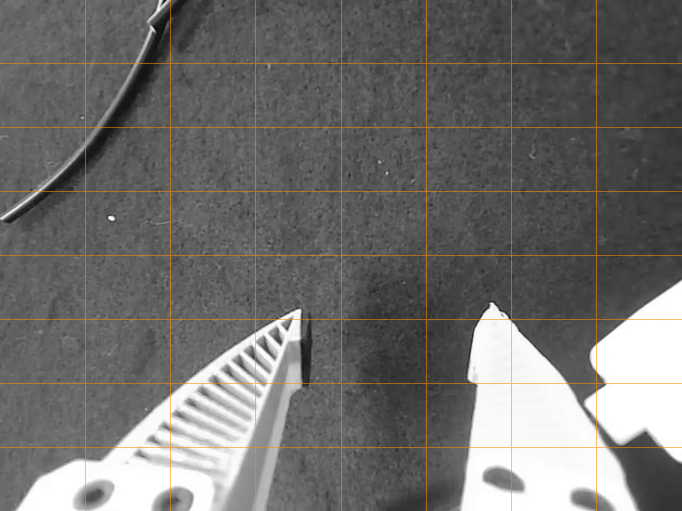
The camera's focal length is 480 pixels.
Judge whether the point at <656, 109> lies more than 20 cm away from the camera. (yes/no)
No

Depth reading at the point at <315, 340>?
From the lens, the point at <315, 340> is about 14.6 cm away.

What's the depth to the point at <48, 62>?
As far as I can tell, the point at <48, 62> is 19.1 cm from the camera.

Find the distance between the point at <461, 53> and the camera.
As far as I can tell, the point at <461, 53> is 14.1 cm from the camera.

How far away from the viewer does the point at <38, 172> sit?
As far as I can tell, the point at <38, 172> is 18.7 cm from the camera.

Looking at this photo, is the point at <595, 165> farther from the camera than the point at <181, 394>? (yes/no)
Yes

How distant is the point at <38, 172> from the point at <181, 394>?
Measured point to point, the point at <181, 394> and the point at <38, 172> are 13.7 cm apart.

